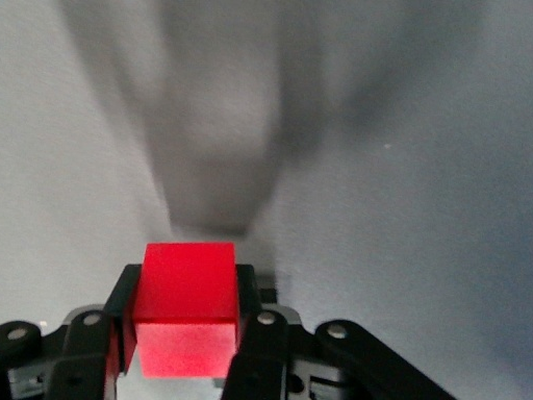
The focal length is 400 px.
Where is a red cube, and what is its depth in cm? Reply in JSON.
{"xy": [186, 305], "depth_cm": 13.2}
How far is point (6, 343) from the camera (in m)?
0.105
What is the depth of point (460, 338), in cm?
21.4
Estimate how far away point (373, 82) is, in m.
0.142
